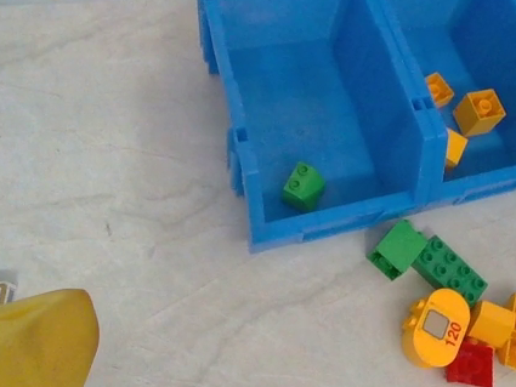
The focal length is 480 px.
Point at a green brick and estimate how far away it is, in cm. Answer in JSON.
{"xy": [442, 268], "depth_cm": 42.2}
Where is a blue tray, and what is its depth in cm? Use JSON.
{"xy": [324, 47], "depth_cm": 53.0}
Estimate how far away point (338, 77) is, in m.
0.52
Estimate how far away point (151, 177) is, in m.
0.43
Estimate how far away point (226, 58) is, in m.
0.37
